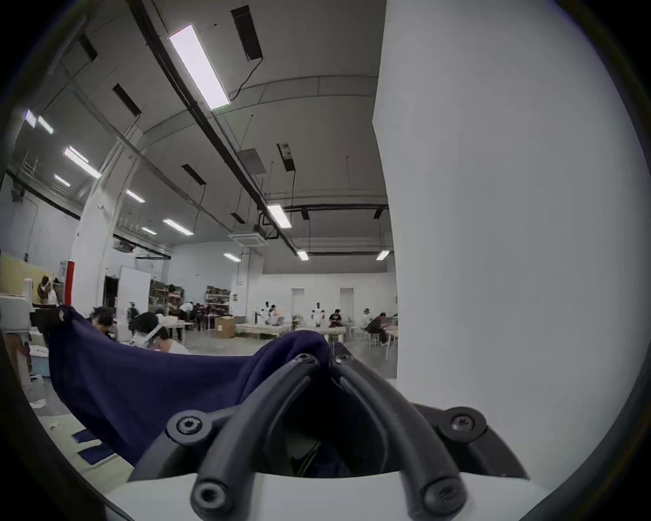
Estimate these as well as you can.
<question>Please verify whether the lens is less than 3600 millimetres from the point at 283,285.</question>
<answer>No.</answer>
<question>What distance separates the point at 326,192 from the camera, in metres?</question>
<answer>Estimated at 6.611 metres.</answer>
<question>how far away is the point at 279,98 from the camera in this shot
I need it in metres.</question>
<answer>Roughly 2.661 metres from the viewpoint.</answer>
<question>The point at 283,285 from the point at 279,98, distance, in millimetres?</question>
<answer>I'd say 7478 millimetres.</answer>
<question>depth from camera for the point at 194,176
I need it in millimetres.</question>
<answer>Estimated at 5143 millimetres.</answer>
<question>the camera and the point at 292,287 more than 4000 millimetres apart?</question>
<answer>Yes.</answer>
